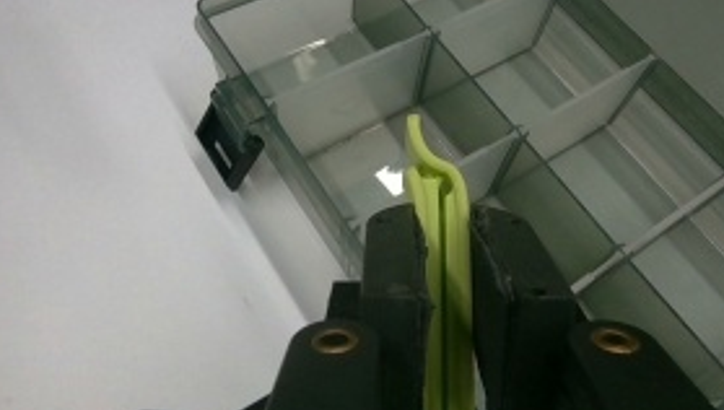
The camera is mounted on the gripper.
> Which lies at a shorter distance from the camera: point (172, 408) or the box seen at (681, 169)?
Point (172, 408)
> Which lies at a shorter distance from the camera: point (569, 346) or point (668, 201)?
Point (569, 346)
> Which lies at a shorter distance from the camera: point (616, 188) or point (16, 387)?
Point (16, 387)
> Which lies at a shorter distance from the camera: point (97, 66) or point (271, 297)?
Point (271, 297)
